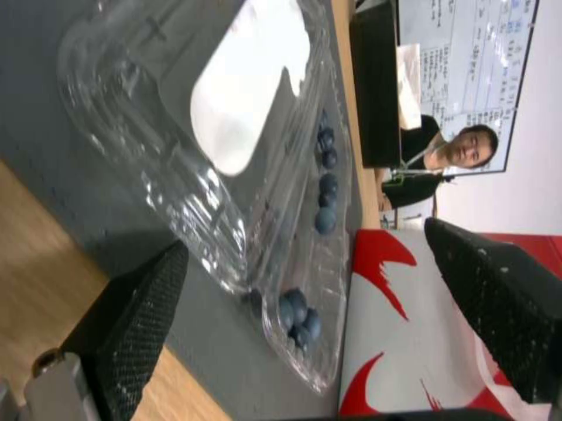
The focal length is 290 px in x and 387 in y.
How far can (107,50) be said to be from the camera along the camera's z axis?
0.313 ft

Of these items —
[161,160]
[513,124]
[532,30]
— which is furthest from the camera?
[513,124]

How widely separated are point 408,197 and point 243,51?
2119 millimetres

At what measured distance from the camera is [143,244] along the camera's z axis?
0.110 m

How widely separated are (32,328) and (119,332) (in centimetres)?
2.8

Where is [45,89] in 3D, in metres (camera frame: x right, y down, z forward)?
(-0.066, -0.026, 0.080)

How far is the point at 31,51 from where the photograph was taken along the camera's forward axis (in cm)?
7.8

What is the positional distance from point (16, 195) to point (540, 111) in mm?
3051

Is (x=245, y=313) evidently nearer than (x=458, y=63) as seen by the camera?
Yes

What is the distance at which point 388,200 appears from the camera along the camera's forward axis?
2.013 metres

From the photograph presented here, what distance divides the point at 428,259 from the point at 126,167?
1.375 feet

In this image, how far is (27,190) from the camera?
76mm

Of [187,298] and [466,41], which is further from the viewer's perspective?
[466,41]

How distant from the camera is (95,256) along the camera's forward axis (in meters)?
0.093

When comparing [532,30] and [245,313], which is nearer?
[245,313]

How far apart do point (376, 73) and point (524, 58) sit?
233.1cm

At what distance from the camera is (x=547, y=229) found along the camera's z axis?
2621 mm

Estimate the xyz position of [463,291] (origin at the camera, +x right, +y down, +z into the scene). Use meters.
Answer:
(0.062, 0.020, 0.095)

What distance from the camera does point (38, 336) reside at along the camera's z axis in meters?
0.080

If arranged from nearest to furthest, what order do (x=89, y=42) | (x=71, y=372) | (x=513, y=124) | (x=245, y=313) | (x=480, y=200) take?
(x=71, y=372) → (x=89, y=42) → (x=245, y=313) → (x=513, y=124) → (x=480, y=200)

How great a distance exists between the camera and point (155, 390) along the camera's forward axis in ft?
0.384

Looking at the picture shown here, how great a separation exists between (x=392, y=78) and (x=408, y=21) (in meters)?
1.999

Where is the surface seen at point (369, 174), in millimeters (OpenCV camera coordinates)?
(218, -72, 698)
